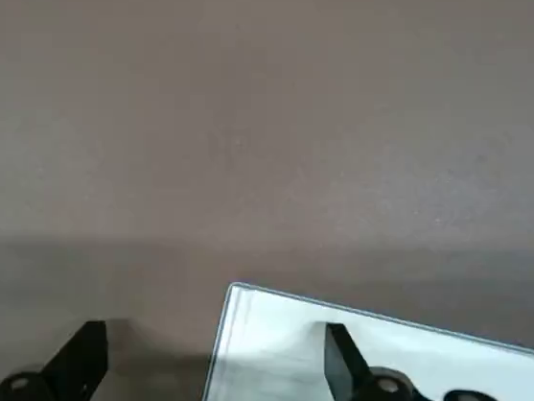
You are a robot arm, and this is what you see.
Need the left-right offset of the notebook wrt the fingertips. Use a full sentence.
I need to move sideways to line up with the notebook, and the move is 2.0 centimetres right.
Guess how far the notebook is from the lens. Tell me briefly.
The scene depth at the notebook is 14.4 centimetres.
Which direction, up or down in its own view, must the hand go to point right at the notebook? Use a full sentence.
For the jaws to point directly at the notebook, the camera frame direction is down.
